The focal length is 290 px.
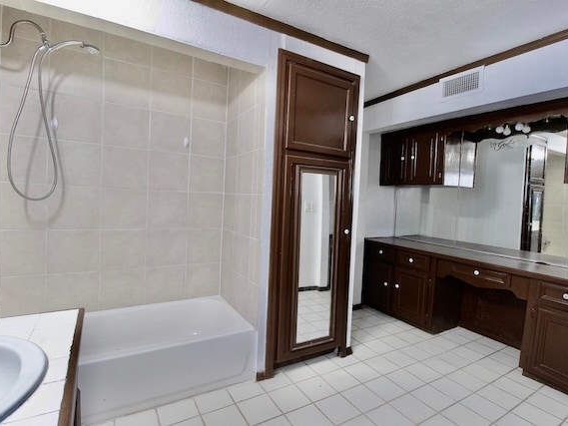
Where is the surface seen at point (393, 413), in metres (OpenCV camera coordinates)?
(0.65, 1.19, 1.74)

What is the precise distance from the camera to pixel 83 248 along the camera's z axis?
2.09m

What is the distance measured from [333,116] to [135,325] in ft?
7.15

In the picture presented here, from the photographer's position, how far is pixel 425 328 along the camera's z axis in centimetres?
283

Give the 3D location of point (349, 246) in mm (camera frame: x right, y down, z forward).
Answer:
(528, 272, 2354)

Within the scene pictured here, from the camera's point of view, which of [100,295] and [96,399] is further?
[100,295]

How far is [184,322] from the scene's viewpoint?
93.7 inches

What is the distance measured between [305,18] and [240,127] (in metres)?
0.88

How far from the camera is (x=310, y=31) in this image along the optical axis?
2052 millimetres

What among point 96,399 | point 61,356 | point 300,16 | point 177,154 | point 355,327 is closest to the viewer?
point 61,356

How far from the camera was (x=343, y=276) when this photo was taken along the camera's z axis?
2.33 meters

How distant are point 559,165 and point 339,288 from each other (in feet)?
6.60

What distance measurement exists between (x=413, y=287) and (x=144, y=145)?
2.77m

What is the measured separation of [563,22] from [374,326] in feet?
8.84

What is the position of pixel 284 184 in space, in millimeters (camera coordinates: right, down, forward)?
(6, -200, 2018)

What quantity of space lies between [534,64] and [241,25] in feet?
6.57

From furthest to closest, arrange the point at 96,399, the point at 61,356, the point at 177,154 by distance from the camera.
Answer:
the point at 177,154, the point at 96,399, the point at 61,356

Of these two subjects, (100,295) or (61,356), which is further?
(100,295)

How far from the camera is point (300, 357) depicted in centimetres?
223

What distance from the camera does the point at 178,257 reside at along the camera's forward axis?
2455 mm

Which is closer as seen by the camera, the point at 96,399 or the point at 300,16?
the point at 96,399

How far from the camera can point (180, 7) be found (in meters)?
1.64

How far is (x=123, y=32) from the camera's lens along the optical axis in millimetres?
1571
